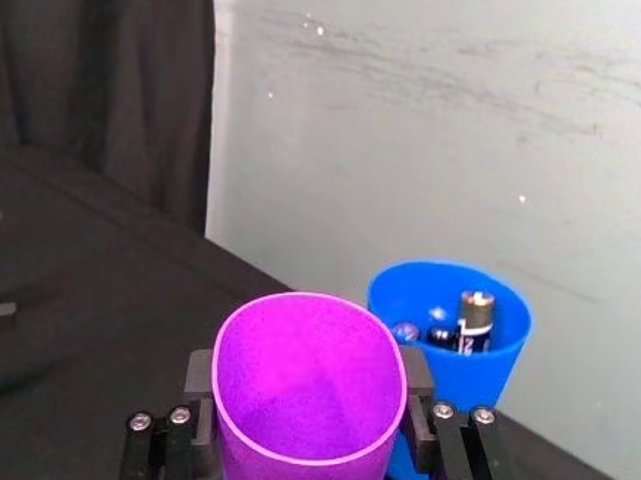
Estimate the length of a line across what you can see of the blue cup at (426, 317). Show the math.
Physical size ≈ 6.0 cm
Edge pixels: (369, 289), (514, 362)
Size in pixels = sqrt((514 - 369)^2 + (362 - 289)^2) = 162 px
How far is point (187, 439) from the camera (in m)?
0.133
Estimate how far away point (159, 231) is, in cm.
63.3
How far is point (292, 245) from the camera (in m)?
0.966
